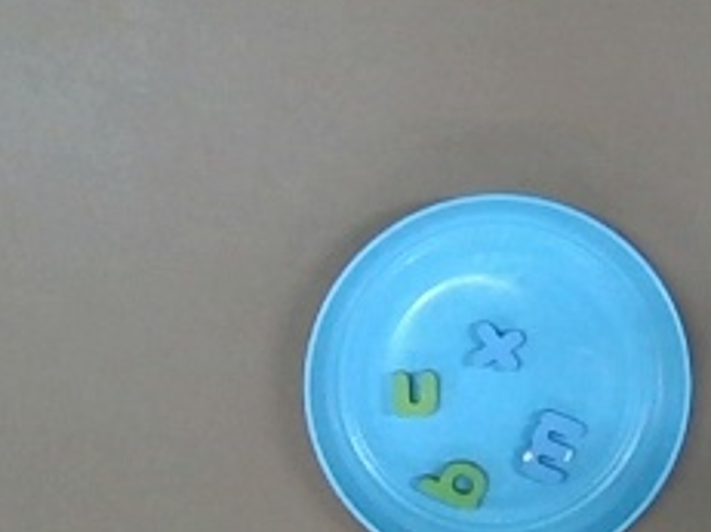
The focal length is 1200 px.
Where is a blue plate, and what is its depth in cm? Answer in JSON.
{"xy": [497, 373], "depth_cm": 63.7}
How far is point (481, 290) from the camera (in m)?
0.635
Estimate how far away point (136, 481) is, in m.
0.641
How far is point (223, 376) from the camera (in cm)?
63.9
